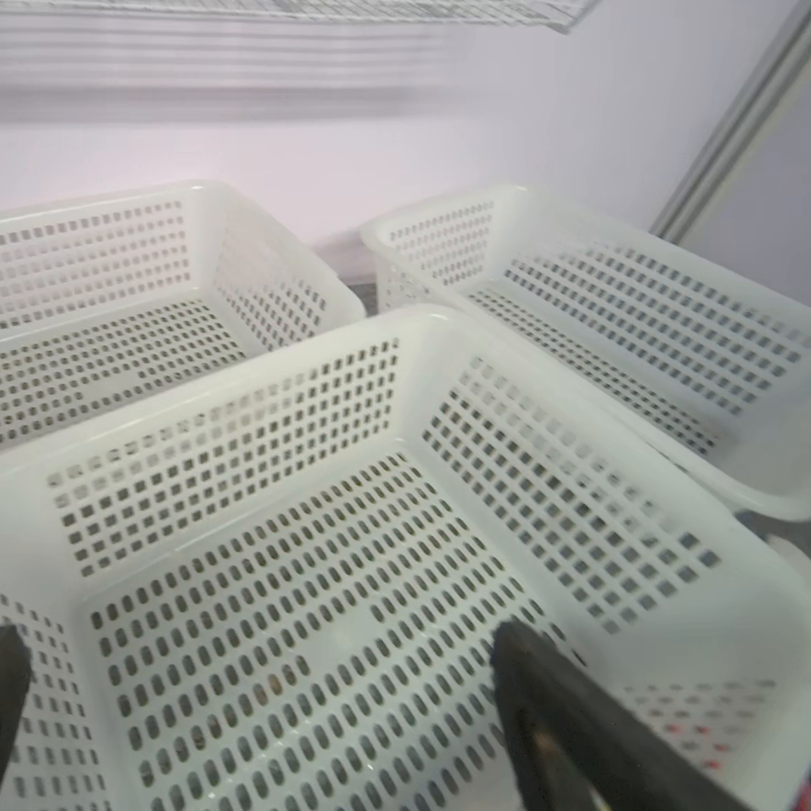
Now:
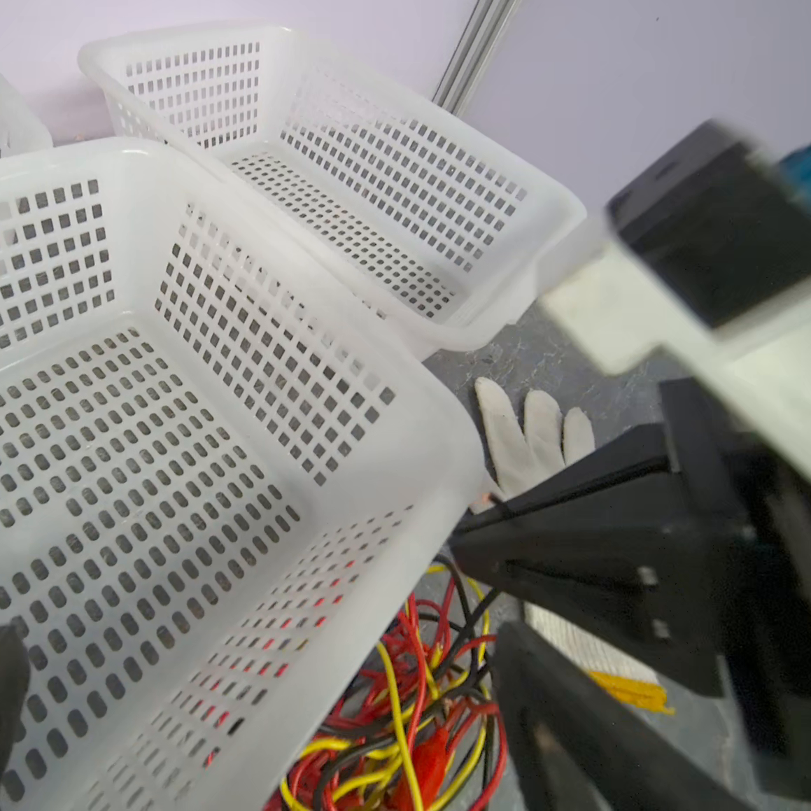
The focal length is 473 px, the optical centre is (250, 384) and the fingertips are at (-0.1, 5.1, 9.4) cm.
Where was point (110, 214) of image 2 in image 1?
[402, 363]
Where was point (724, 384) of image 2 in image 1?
out of view
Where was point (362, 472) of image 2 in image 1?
[674, 631]
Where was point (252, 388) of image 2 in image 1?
[530, 524]
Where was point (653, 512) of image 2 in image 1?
out of view
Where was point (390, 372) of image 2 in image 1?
[714, 536]
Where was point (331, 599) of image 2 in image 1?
[699, 762]
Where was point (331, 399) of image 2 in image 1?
[631, 550]
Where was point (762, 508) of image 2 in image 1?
out of view
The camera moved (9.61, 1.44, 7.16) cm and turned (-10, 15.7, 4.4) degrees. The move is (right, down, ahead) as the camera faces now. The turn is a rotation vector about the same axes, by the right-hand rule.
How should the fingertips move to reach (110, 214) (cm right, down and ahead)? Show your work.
Match in image 1: (402, 363)
Lens distortion: small
Corrected for the turn = (402, 363) rotated by (10, -15.7, -4.4) degrees = (264, 275)
Parallax in x = 264 − 110 = 154 px
Pixels from centre = 264 − 250 = 14 px
Depth = (focal length × move right − pixels from centre × move ahead) ÷ parallax = (473 × 9.61 − 14 × 7.16) ÷ 154 = (4545.53 − 100.24) ÷ 154 = 4445.29 ÷ 154 = 28.9 cm
Right of the camera ≈ -8.6 cm
Down from the camera ≈ -9.8 cm
From the fingertips = (right, down, depth) − fingertips = (-8.6, -9.8, 28.9) − (-0.1, 5.1, 9.4) = (-8.5, -14.9, 19.5) cm
Between the fingers? no
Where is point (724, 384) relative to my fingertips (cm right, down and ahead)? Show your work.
Match in image 1: out of view, so can't triangulate
Depth by eye ≈ 10.3 cm
Right of the camera = (x − centre x) × depth ÷ focal length = (724 − 250) × 10.3 ÷ 473 = 10.3 cm
Down from the camera = (y − centre y) × depth ÷ focal length = (384 − 384) × 10.3 ÷ 473 = 0.0 cm
From the fingertips = (right, down, depth) − fingertips = (10.3, 0.0, 10.3) − (-0.1, 5.1, 9.4) = (10.4, -5.1, 0.9) cm
Between the fingers? no
